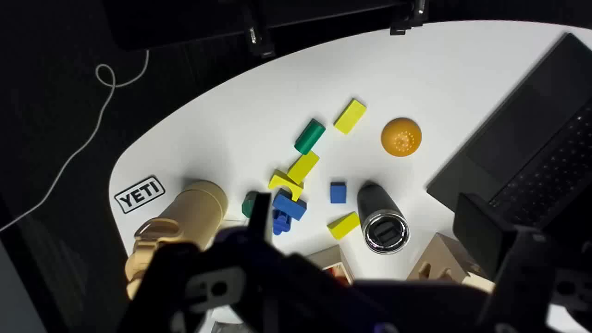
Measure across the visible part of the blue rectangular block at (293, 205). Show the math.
Physical span: about 6.2 cm
Endpoints: (276, 196), (304, 212)
Apparent span = sqrt((304 - 276)^2 + (212 - 196)^2) = 32 px
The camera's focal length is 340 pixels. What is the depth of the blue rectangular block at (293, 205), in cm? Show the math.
Depth = focal length * physical span / apparent span = 340 * 6.2 / 32 = 65.9 cm
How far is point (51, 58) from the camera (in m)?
1.297
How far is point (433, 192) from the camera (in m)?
0.637
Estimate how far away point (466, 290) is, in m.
0.094
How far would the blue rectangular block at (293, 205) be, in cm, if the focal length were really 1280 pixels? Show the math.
Depth = focal length * physical span / apparent span = 1280 * 6.2 / 32 = 248.0 cm
